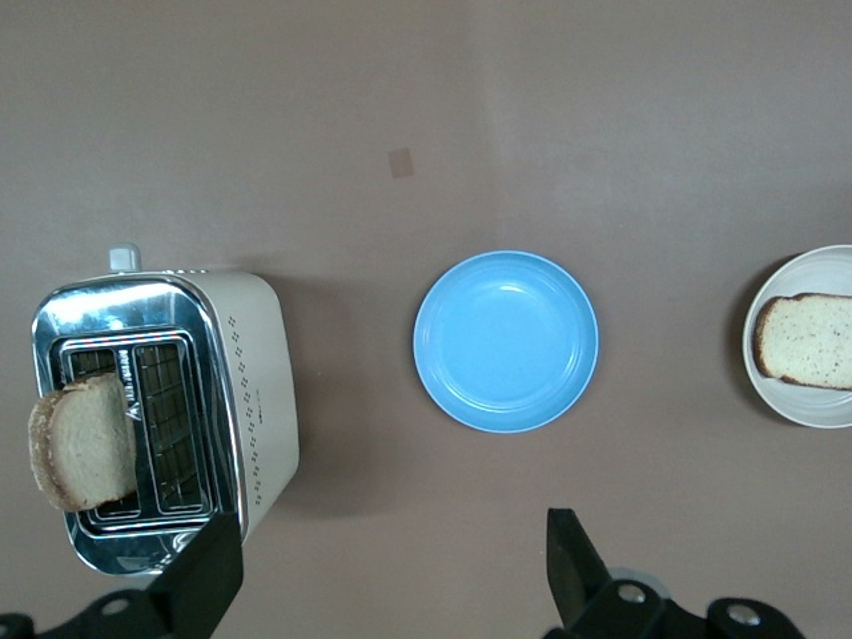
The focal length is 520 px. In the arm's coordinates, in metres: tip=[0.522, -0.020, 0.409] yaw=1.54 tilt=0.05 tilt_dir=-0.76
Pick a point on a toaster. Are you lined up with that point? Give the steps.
Toaster: pixel (193, 340)
Going straight down, the gripper lands at: (433, 335)
Gap right in the picture ≈ -0.182 m
Gap up in the picture ≈ 0.023 m
Picture right, in the arm's axes = (cos(yaw), sin(yaw)) = (cos(1.54), sin(1.54)) = (0.031, 1.000)
Picture up, in the arm's axes = (-sin(yaw), cos(yaw)) = (-1.000, 0.031)
Move = gap right * picture right + gap up * picture up = -0.182 * (0.031, 1.000) + 0.023 * (-1.000, 0.031) = (-0.029, -0.181) m
Goal = tip + move = (0.522, -0.020) + (-0.029, -0.181) = (0.493, -0.201) m
Distance to move = sqrt((-0.029)^2 + (-0.181)^2) = 0.183 m
Lined up (within 0.02 m)? 0.183 >= 0.02, so no
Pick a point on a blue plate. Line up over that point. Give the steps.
Blue plate: pixel (503, 326)
Going straight down, the gripper lands at: (433, 335)
Gap right in the picture ≈ 0.077 m
Gap up in the picture ≈ 0.007 m
Picture right, in the arm's axes = (cos(yaw), sin(yaw)) = (cos(1.54), sin(1.54)) = (0.031, 1.000)
Picture up, in the arm's axes = (-sin(yaw), cos(yaw)) = (-1.000, 0.031)
Move = gap right * picture right + gap up * picture up = 0.077 * (0.031, 1.000) + 0.007 * (-1.000, 0.031) = (-0.005, 0.077) m
Goal = tip + move = (0.522, -0.020) + (-0.005, 0.077) = (0.517, 0.057) m
Distance to move = sqrt((-0.005)^2 + 0.077^2) = 0.077 m
Lined up before the move (within 0.02 m)? 0.077 >= 0.02, so no
